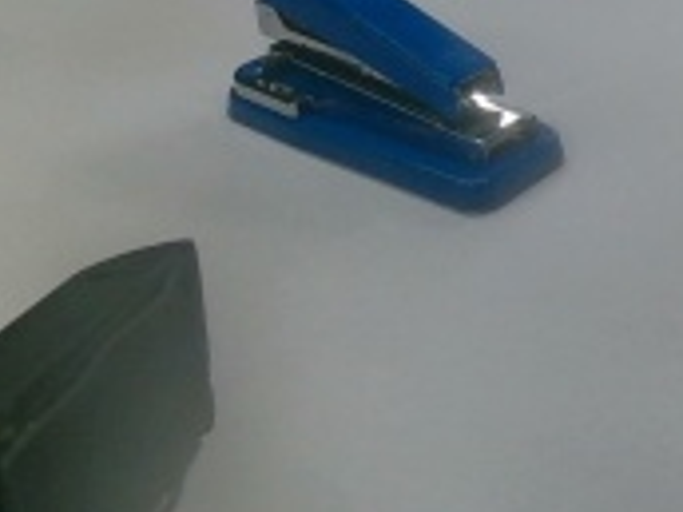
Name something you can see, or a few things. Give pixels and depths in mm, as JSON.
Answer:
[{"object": "stapler", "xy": [387, 77], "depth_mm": 290}]

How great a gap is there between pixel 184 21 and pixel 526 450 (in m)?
0.321

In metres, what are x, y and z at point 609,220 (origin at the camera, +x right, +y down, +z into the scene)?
(0.082, -0.011, 0.255)

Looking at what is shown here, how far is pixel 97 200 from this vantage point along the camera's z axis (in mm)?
309

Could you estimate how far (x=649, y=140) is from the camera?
0.954 ft

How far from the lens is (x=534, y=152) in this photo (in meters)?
0.276

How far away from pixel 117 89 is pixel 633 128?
0.216 meters

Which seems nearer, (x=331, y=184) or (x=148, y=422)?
(x=148, y=422)

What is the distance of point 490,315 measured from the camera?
0.751 feet

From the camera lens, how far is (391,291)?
244 mm

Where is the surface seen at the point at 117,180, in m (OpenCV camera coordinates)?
(-0.075, -0.027, 0.320)

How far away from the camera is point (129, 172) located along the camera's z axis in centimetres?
32.2

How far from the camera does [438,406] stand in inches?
8.11

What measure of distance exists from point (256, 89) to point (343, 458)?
173 millimetres

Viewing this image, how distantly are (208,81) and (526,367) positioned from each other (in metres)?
0.222

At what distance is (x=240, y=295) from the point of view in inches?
9.97

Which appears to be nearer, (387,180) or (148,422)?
(148,422)

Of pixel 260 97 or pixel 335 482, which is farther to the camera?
pixel 260 97
